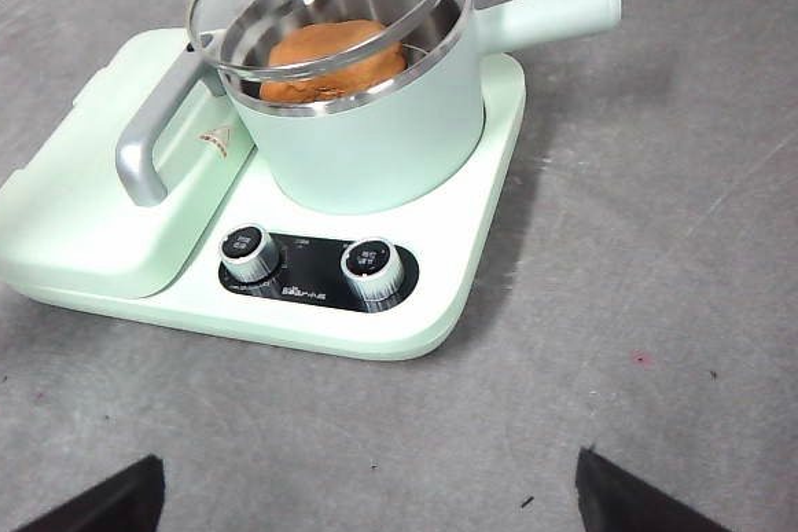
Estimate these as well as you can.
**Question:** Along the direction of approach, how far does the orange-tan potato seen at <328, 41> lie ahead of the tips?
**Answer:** 29.0 cm

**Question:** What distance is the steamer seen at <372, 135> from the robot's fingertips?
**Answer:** 26.1 cm

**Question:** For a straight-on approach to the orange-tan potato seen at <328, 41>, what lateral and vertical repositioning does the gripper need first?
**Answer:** 2.4 cm left, 9.5 cm up

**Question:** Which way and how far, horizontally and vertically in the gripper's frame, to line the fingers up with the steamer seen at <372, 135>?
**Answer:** 0.2 cm right, 4.6 cm up

